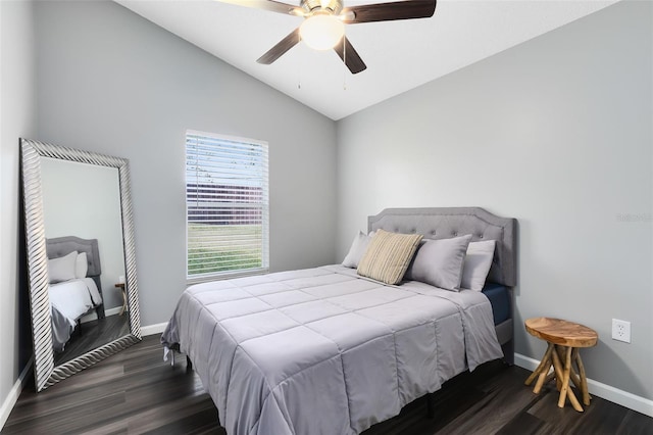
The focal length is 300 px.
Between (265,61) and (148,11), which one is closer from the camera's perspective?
(265,61)

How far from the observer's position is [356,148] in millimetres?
4012

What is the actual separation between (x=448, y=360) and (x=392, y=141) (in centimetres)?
242

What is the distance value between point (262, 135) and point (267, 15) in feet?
4.43

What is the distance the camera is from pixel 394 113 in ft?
11.3

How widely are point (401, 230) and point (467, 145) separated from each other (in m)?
1.06

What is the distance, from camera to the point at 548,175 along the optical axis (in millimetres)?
2256

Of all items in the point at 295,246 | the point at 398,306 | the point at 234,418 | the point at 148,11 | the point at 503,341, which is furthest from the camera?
the point at 295,246

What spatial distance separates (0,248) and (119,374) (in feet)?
3.83

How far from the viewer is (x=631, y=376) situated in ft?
6.20

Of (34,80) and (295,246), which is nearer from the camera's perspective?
(34,80)

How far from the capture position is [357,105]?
3.80 meters

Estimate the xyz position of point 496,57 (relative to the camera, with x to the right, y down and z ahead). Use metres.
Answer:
(1.42, -1.33, 2.54)

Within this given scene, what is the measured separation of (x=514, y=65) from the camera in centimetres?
243

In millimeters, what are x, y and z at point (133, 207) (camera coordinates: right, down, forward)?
(-1833, -92, 2889)

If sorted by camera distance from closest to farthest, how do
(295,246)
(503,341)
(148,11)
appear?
(503,341) → (148,11) → (295,246)

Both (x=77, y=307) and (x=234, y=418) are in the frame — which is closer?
(x=234, y=418)

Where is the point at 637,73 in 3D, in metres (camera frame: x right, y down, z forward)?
(1.90, -0.88, 1.86)

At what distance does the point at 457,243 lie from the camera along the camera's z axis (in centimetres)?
242

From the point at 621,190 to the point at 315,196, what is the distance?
3.00m

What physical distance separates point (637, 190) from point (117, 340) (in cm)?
401

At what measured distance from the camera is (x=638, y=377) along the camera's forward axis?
1.87 metres

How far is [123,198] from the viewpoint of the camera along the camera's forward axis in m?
2.80
